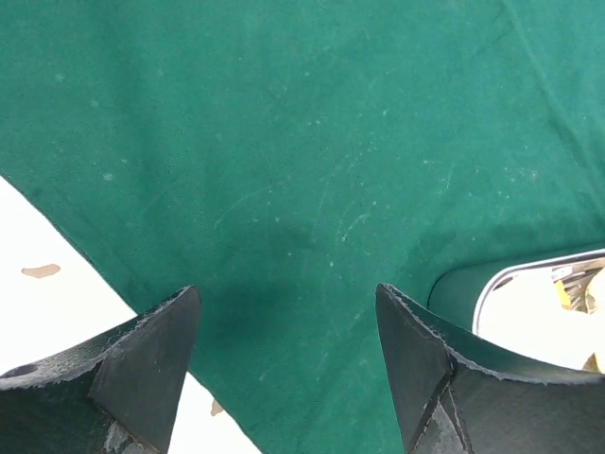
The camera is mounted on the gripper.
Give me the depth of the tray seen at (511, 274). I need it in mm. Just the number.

206

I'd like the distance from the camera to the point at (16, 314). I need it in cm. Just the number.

14.9

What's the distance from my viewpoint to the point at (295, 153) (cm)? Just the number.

19.2

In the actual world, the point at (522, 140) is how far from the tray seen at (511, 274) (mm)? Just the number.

102

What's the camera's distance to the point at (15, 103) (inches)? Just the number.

5.8

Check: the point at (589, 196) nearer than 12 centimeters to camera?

No

